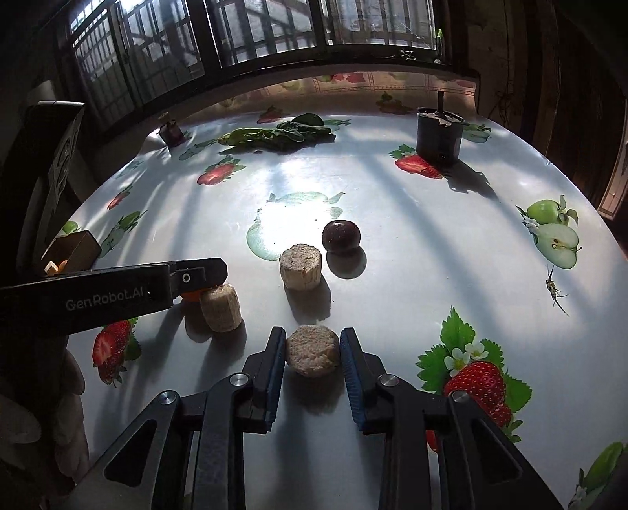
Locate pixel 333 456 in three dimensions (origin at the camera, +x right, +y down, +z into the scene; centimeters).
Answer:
(1.0, 9.6, 8.5)

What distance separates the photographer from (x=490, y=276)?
139mm

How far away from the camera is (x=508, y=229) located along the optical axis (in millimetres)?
166

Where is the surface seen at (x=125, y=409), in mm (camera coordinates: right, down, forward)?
(-133, 106, 102)

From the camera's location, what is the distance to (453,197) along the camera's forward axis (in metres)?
0.203

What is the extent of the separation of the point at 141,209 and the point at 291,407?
0.338 meters

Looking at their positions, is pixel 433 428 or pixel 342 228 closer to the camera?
pixel 433 428

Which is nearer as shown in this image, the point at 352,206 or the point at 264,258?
the point at 264,258

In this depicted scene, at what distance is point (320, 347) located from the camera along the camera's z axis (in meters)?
0.109

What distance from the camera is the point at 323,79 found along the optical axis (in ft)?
1.432

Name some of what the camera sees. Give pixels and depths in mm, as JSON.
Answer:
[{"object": "pale chunk", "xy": [313, 350], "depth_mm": 109}, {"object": "dark plum", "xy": [340, 236], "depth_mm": 159}]

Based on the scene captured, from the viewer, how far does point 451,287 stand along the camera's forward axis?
13.9 cm

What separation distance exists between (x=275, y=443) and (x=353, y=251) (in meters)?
0.134

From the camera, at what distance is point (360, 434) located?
9.1cm

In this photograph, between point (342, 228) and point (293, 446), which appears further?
point (342, 228)

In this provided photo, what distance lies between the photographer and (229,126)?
0.494m

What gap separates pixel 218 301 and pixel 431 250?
148 millimetres

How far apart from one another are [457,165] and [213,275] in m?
0.291
